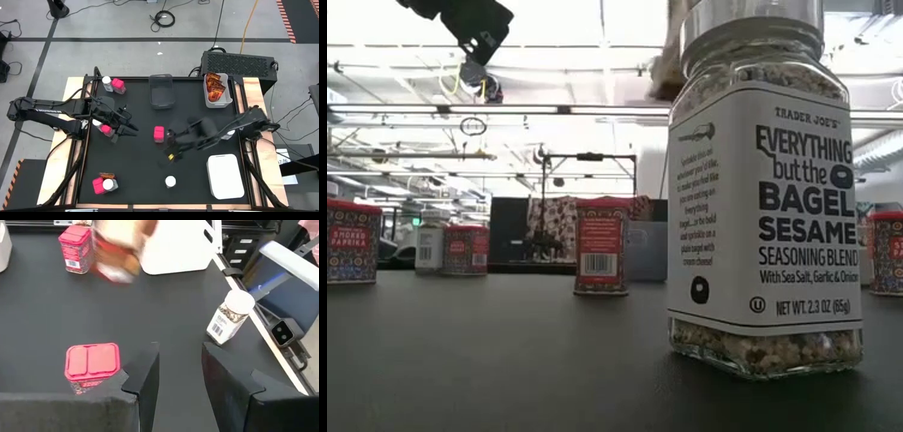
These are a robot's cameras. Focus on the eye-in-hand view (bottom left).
Question: The pink pack located at (x=91, y=364), left or right of the fingertips, and how much?
Answer: Left 9.9 cm.

Question: remaining fingertip advance to the pink pack located at (x=91, y=364)?
Answer: 12.8 cm.

Question: What vertical correction in the tool frame aligns the tool tip with the pink pack located at (x=91, y=364)?
Answer: Down 8.7 cm.

